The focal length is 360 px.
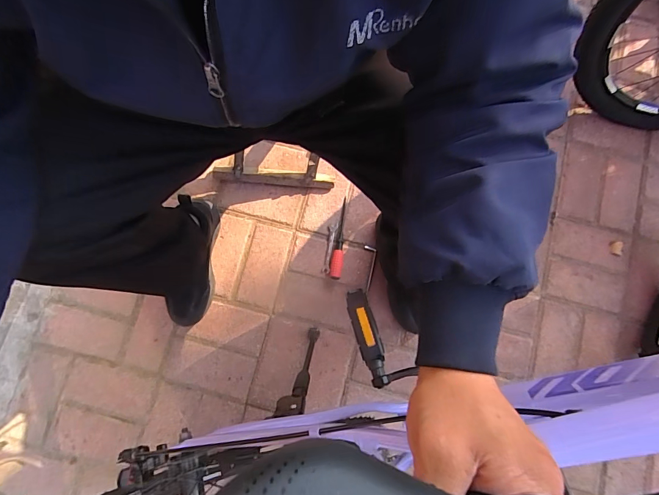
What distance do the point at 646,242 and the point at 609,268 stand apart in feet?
0.347

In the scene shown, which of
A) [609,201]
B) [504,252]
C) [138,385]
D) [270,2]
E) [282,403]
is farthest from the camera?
[609,201]

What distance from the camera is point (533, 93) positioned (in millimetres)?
256

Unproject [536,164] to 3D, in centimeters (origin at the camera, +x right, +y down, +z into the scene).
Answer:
(15.3, -6.1, 26.7)

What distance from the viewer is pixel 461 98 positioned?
26.0 cm

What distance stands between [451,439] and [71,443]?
896 mm

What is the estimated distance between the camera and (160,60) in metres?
0.239

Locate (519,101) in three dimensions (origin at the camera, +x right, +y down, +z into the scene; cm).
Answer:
(13.4, -10.3, 25.5)

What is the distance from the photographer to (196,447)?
522mm

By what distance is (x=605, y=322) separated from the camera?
836 millimetres

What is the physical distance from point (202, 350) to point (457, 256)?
2.331 ft

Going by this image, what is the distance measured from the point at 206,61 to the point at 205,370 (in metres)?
0.713

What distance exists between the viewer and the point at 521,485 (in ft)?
0.620

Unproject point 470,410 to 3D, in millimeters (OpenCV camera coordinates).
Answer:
(84, 97, 215)

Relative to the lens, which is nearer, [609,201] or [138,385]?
[138,385]

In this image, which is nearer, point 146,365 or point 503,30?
point 503,30

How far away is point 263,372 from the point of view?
80.0cm

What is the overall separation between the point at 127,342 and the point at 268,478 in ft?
2.724

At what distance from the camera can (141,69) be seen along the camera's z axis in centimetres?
24.6

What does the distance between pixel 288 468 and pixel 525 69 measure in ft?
0.906

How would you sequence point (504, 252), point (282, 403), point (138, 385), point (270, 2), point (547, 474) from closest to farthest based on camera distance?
point (547, 474) < point (270, 2) < point (504, 252) < point (282, 403) < point (138, 385)

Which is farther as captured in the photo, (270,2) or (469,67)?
(469,67)

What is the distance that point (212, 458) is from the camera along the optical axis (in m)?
0.513
